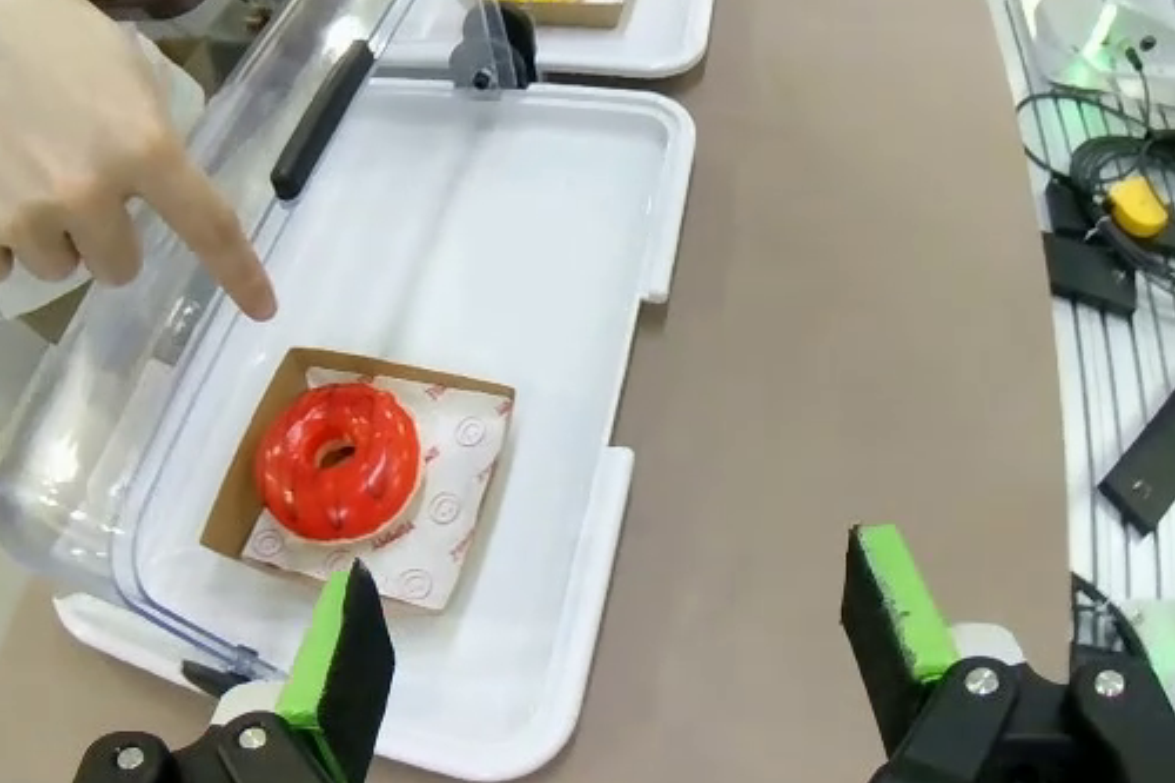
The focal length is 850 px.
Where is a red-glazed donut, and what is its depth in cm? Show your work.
Location: (337, 459)
Edges: (254, 463), (419, 463)
Size in pixels = 419 − 254 = 165 px
Actual size ≈ 9.0 cm
Depth = focal length × actual size ÷ size in pixels = 850 × 9.0 ÷ 165 = 46.4 cm
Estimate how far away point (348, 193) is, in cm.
59.0
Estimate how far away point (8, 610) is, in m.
0.43
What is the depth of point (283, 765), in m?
0.09
